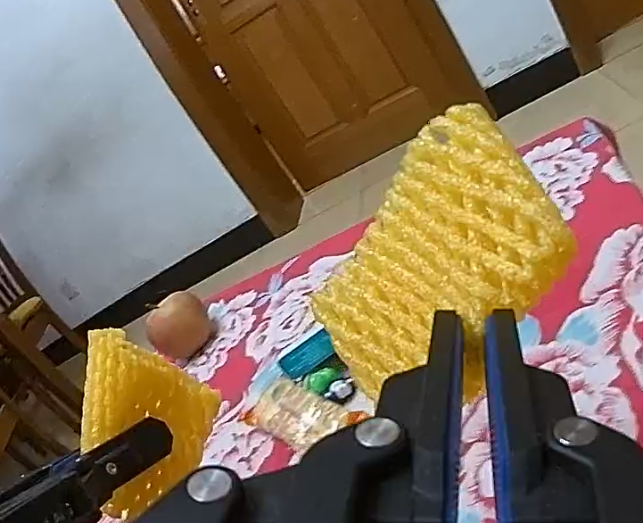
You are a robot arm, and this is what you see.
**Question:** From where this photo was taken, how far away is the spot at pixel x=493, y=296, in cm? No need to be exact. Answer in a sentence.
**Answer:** Measured from the camera, the spot at pixel x=493, y=296 is 12 cm away.

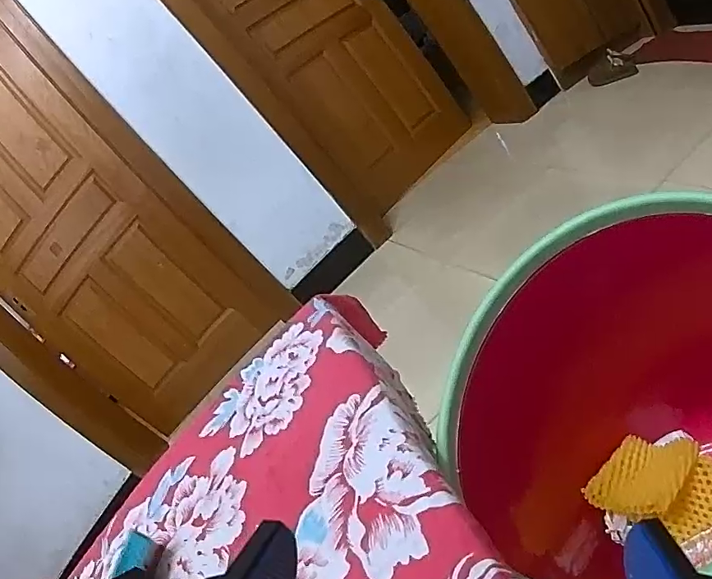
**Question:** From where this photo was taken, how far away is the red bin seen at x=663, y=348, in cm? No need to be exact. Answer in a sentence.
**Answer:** Measured from the camera, the red bin seen at x=663, y=348 is 32 cm away.

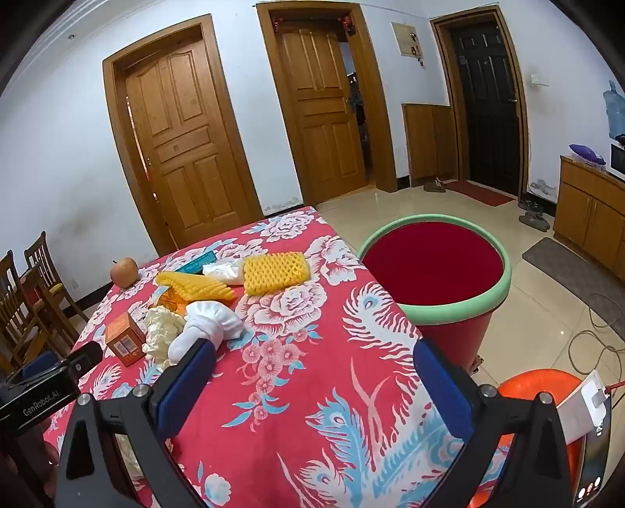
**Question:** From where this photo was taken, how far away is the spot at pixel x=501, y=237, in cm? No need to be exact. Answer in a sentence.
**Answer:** Measured from the camera, the spot at pixel x=501, y=237 is 120 cm away.

